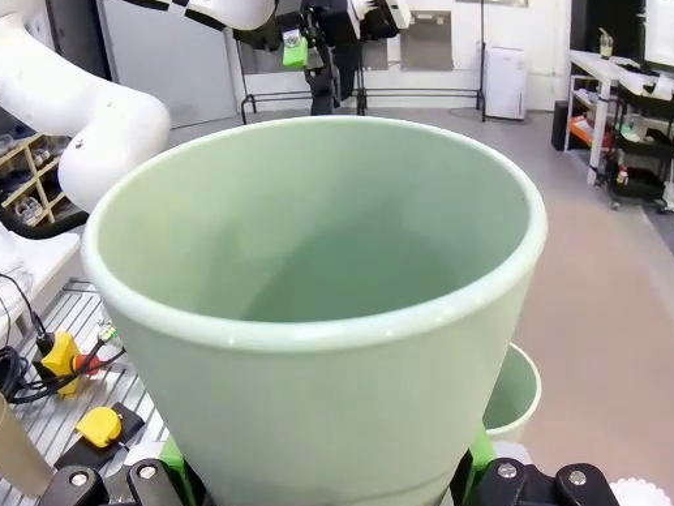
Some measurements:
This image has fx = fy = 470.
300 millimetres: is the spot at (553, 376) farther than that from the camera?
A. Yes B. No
A.
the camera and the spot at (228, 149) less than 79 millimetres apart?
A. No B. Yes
A.
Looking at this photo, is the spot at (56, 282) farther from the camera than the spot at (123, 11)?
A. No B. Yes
A.
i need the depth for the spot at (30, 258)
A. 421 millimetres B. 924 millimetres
B.
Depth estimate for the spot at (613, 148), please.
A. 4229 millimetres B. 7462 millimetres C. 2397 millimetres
C.
